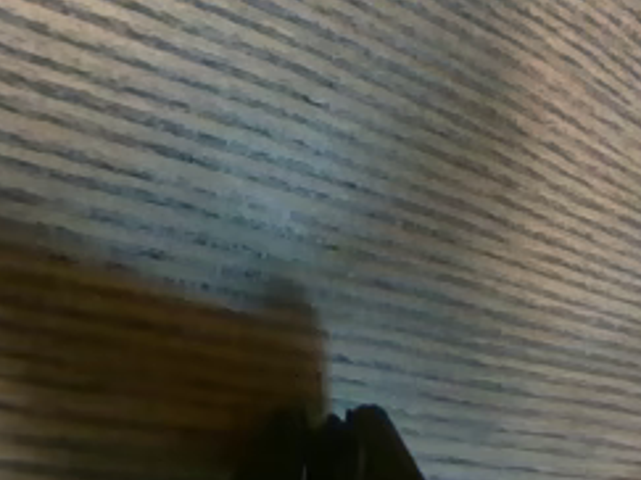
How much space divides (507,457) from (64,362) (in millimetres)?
68

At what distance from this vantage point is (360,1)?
0.276 ft

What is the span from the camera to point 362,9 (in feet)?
0.278

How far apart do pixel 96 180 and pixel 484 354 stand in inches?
2.32

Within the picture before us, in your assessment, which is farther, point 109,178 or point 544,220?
point 544,220

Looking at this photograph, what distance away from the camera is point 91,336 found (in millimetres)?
83

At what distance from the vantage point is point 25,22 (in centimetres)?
6.9

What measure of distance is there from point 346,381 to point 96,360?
0.031m

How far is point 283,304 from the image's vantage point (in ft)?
0.306

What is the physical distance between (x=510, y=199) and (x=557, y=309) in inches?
0.85

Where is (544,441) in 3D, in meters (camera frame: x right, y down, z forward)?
(0.033, 0.029, 0.128)

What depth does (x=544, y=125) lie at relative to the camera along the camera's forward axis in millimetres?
104

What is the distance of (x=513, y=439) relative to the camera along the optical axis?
12.3 centimetres

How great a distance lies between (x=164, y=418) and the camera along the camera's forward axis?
9.0 centimetres

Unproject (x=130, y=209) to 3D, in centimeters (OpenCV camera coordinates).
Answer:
(-1.8, -0.3, 8.0)

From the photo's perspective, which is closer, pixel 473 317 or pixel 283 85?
pixel 283 85

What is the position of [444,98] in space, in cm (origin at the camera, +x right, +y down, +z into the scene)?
(1.4, -1.6, 9.5)

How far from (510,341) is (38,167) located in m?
0.068

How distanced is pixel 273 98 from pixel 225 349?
0.027m

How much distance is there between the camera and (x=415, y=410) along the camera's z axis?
0.362 ft
